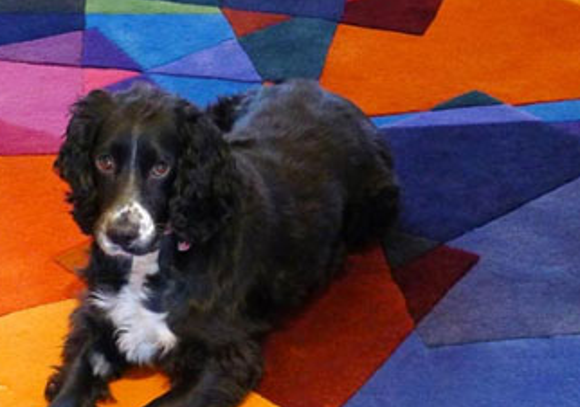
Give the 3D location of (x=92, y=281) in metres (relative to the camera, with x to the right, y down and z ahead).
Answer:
(-0.39, 0.15, 2.75)

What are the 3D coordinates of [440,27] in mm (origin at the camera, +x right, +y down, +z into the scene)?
(449, -525, 4238)

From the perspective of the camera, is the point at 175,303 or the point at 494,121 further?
the point at 494,121

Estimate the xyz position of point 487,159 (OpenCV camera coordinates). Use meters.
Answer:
(0.50, -0.11, 3.57)

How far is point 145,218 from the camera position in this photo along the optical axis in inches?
99.4

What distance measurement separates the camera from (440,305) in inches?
119

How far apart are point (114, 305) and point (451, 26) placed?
6.17 ft

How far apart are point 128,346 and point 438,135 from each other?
4.06 ft

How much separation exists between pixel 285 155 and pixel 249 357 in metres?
0.48

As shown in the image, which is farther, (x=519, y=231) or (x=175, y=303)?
(x=519, y=231)

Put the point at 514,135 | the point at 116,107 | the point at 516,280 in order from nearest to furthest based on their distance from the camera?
the point at 116,107, the point at 516,280, the point at 514,135

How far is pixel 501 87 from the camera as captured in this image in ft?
12.9

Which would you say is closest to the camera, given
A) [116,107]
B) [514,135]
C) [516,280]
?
[116,107]

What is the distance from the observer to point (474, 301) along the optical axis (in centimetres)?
303

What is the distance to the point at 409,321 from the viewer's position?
2.98m

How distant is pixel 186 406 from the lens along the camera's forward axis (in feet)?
8.67

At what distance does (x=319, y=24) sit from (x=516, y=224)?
46.6 inches

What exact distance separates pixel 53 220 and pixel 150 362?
2.02 ft

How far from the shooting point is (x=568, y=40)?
13.7ft

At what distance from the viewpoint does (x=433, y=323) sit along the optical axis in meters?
2.97

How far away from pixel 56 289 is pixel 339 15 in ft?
5.24

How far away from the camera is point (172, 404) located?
2.64m

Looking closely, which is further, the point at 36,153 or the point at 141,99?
the point at 36,153
